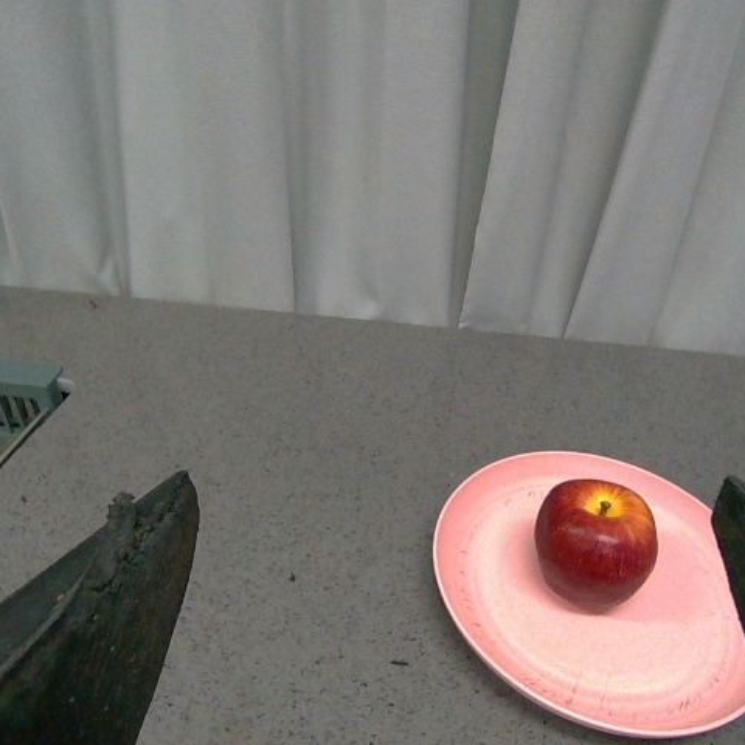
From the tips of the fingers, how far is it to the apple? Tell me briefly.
I estimate 31.3 centimeters.
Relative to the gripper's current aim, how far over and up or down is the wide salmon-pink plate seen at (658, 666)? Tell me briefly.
Translate 15.4 centimeters right and 27.6 centimeters down.
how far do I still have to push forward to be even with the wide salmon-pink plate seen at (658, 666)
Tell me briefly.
Estimated 16.2 centimeters.
